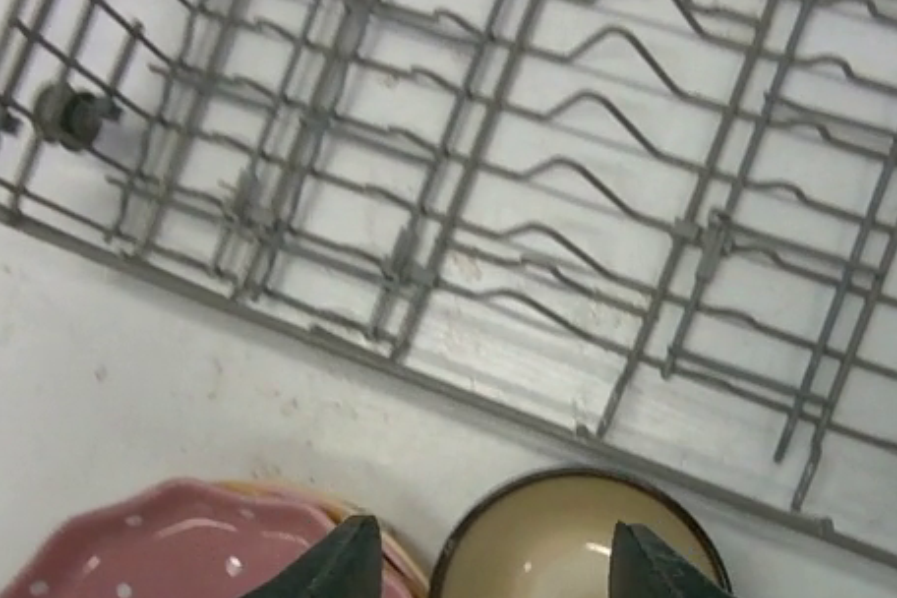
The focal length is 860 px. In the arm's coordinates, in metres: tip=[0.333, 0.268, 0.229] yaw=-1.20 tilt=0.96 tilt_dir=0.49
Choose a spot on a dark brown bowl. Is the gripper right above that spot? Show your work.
Dark brown bowl: pixel (518, 587)
Spot straight below the gripper: (577, 510)
Gap right in the picture ≈ -0.028 m
Gap up in the picture ≈ -0.033 m
Picture right, in the arm's axes = (cos(yaw), sin(yaw)) = (cos(-1.20), sin(-1.20)) = (0.362, -0.932)
Picture up, in the arm's axes = (-sin(yaw), cos(yaw)) = (0.932, 0.362)
Move = gap right * picture right + gap up * picture up = -0.028 * (0.362, -0.932) + (-0.033) * (0.932, 0.362) = (-0.041, 0.014) m
New position = tip + move = (0.333, 0.268) + (-0.041, 0.014) = (0.292, 0.282) m
Distance to move = sqrt((-0.041)^2 + 0.014^2) = 0.043 m
Lined up (within 0.02 m)? 0.043 >= 0.02, so no
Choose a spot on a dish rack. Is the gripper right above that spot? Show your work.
Dish rack: pixel (807, 223)
Spot straight below the gripper: (577, 510)
Gap right in the picture ≈ 0.097 m
Gap up in the picture ≈ 0.121 m
Picture right, in the arm's axes = (cos(yaw), sin(yaw)) = (cos(-1.20), sin(-1.20)) = (0.362, -0.932)
Picture up, in the arm's axes = (-sin(yaw), cos(yaw)) = (0.932, 0.362)
Move = gap right * picture right + gap up * picture up = 0.097 * (0.362, -0.932) + 0.121 * (0.932, 0.362) = (0.148, -0.047) m
New position = tip + move = (0.333, 0.268) + (0.148, -0.047) = (0.481, 0.221) m
Distance to move = sqrt(0.148^2 + (-0.047)^2) = 0.155 m
Lined up (within 0.02 m)? 0.155 >= 0.02, so no
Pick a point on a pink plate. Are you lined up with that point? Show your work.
Pink plate: pixel (148, 561)
Spot straight below the gripper: (577, 510)
Gap right in the picture ≈ -0.176 m
Gap up in the picture ≈ -0.022 m
Picture right, in the arm's axes = (cos(yaw), sin(yaw)) = (cos(-1.20), sin(-1.20)) = (0.362, -0.932)
Picture up, in the arm's axes = (-sin(yaw), cos(yaw)) = (0.932, 0.362)
Move = gap right * picture right + gap up * picture up = -0.176 * (0.362, -0.932) + (-0.022) * (0.932, 0.362) = (-0.084, 0.156) m
New position = tip + move = (0.333, 0.268) + (-0.084, 0.156) = (0.249, 0.424) m
Distance to move = sqrt((-0.084)^2 + 0.156^2) = 0.177 m
Lined up (within 0.02 m)? 0.177 >= 0.02, so no
